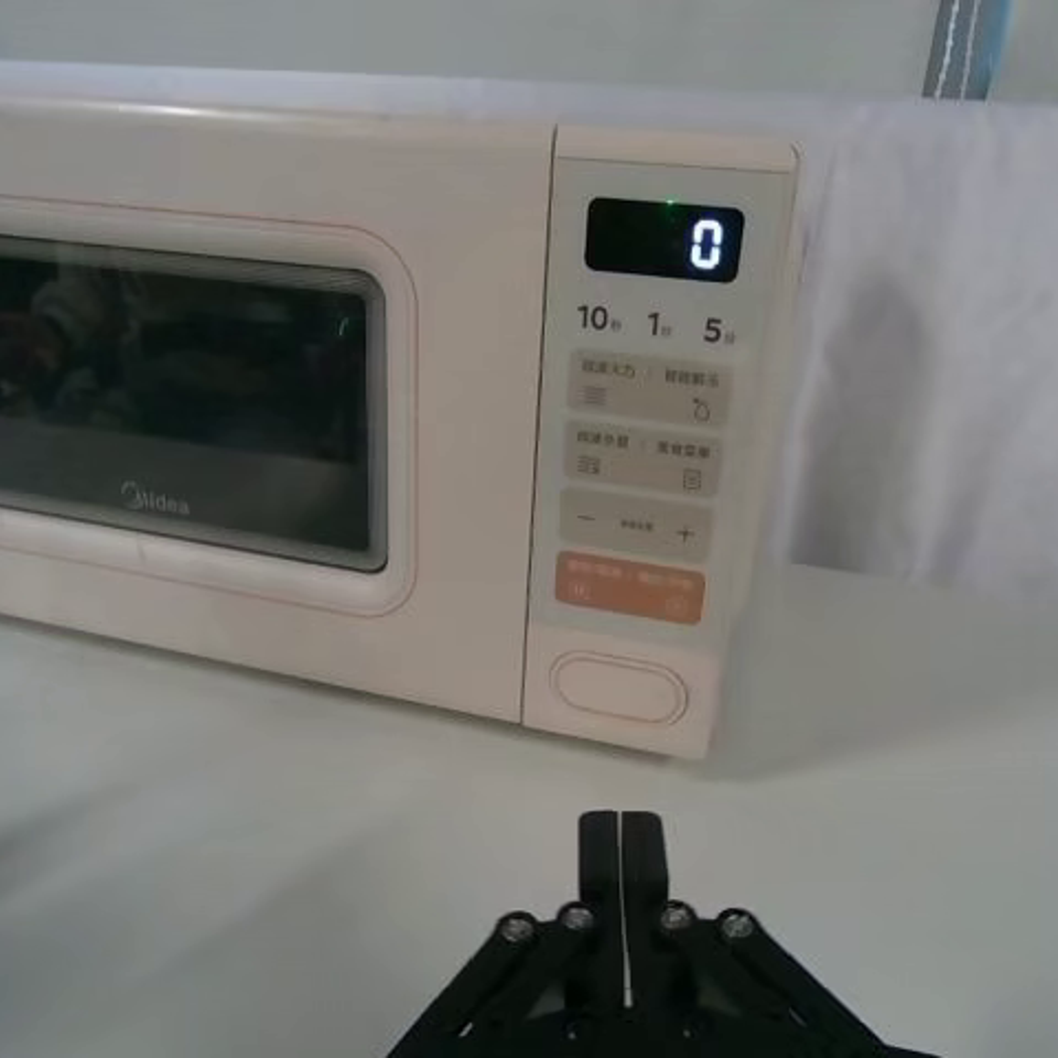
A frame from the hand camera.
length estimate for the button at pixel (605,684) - 55 mm
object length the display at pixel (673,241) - 51 mm
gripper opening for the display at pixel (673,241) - 24 mm
